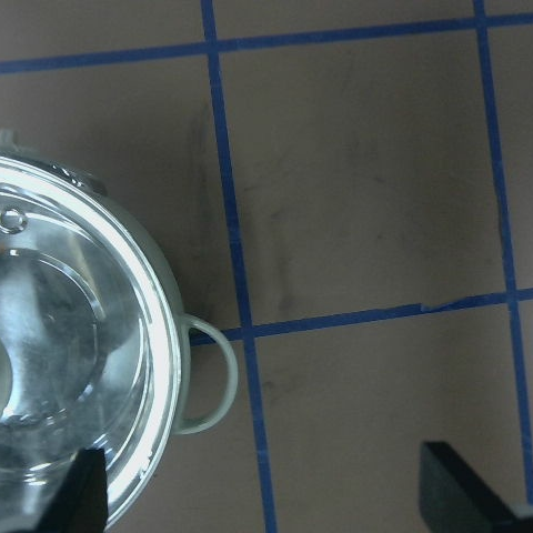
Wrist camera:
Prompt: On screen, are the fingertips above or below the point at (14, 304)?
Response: below

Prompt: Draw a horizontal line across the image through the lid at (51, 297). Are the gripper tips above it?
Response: no

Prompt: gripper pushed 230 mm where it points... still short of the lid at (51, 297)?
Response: no

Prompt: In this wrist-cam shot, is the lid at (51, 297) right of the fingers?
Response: no

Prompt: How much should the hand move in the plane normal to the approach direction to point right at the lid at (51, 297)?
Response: left: 125 mm; up: 21 mm

